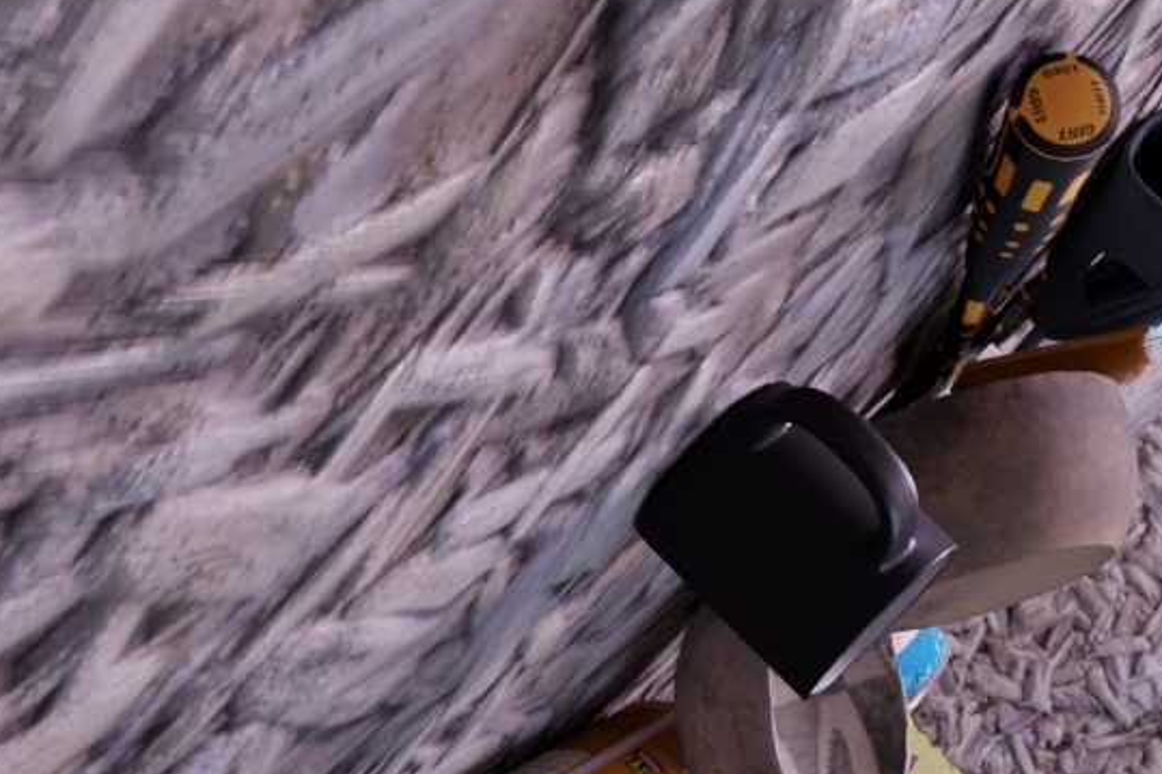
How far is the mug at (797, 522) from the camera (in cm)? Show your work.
Edge pixels: (702, 429), (892, 627)
Physical span across the view ≈ 9.7 cm
Span in the image = √((892 − 702)² + (627 − 429)²) = 274 px
Focal length ≈ 1980 px
Distance from the camera = focal length × physical span ÷ span in the image = 1980 × 9.7 ÷ 274 = 70.1 cm
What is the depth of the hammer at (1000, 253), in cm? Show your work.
Edge pixels: (1073, 51), (932, 396)
Physical span across the view ≈ 14.5 cm
Span in the image = √((1073 − 932)² + (396 − 51)²) = 373 px
Distance from the camera = focal length × physical span ÷ span in the image = 1980 × 14.5 ÷ 373 = 77.0 cm
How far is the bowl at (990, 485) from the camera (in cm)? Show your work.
Edge pixels: (874, 426), (1132, 426)
Physical span across the view ≈ 11.5 cm
Span in the image = 1132 − 874 = 258 px
Distance from the camera = focal length × physical span ÷ span in the image = 1980 × 11.5 ÷ 258 = 88.3 cm
